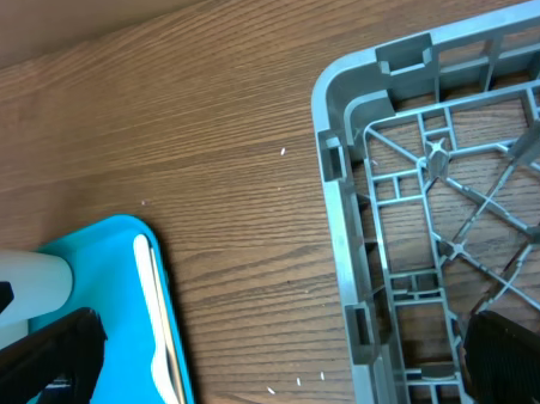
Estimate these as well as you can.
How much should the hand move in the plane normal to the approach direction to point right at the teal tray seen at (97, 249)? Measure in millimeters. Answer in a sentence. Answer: To center the teal tray seen at (97, 249) on the tool axis, the gripper moves 192 mm left and 149 mm down.
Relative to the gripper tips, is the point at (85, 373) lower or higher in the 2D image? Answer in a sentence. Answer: In the 2D image, the point at (85, 373) appears lower than the gripper tips.
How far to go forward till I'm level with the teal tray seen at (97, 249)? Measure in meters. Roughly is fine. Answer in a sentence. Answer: The gripper's remaining advance to be level with the teal tray seen at (97, 249) is 0.26 m.
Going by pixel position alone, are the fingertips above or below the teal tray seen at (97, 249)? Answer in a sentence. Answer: The fingertips appear below the teal tray seen at (97, 249) in the image.
